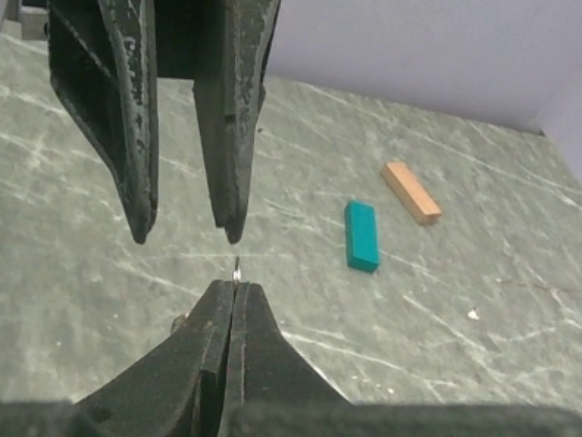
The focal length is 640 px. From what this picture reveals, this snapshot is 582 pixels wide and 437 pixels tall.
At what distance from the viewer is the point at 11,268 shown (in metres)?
0.431

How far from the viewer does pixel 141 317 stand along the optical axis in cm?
44.4

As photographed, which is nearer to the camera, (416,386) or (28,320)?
(28,320)

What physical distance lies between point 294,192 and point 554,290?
0.282 m

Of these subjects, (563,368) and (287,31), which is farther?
(287,31)

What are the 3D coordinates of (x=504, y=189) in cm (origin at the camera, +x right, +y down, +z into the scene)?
(24.8, -3.4, 75.6)

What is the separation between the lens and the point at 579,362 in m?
0.586

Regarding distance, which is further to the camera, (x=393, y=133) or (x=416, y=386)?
(x=393, y=133)

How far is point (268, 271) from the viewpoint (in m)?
0.521

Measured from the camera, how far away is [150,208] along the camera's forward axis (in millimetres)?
147

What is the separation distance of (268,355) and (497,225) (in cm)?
63.7

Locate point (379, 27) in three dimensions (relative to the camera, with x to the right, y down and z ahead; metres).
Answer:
(0.106, -0.230, 0.773)

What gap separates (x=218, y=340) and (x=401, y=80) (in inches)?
30.47

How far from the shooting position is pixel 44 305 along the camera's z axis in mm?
421

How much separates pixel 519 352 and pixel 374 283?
0.464 ft

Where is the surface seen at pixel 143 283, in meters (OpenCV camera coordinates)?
(-0.109, 0.048, 0.466)

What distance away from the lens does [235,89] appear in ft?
0.499

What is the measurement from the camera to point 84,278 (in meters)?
0.449

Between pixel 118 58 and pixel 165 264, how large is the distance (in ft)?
1.155

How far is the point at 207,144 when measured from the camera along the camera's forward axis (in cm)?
17.4

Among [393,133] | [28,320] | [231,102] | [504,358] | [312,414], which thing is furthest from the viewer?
[393,133]

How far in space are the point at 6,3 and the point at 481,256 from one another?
0.550 m

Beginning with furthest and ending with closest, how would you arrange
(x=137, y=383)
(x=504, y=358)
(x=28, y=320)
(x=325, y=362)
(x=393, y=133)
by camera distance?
1. (x=393, y=133)
2. (x=504, y=358)
3. (x=325, y=362)
4. (x=28, y=320)
5. (x=137, y=383)
